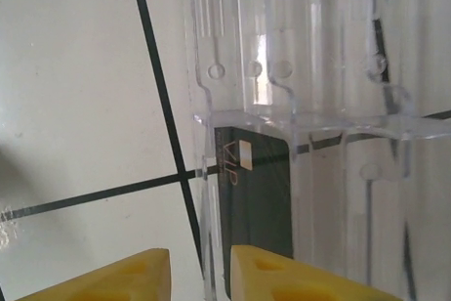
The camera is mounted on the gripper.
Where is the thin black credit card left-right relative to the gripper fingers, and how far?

right 0.9 inches

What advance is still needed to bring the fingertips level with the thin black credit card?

3.0 inches

